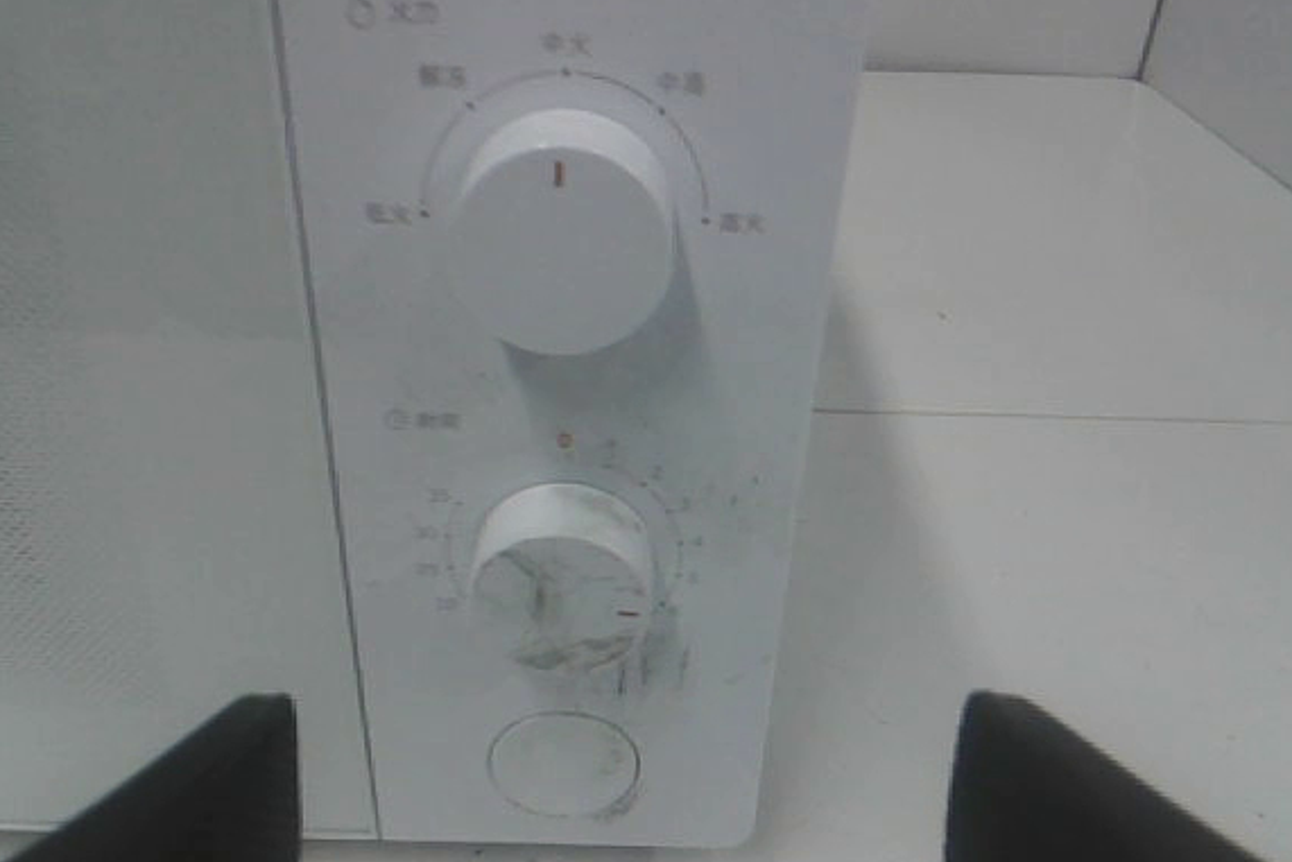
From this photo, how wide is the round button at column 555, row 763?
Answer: 3.5 centimetres
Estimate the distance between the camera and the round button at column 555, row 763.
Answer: 26.7 centimetres
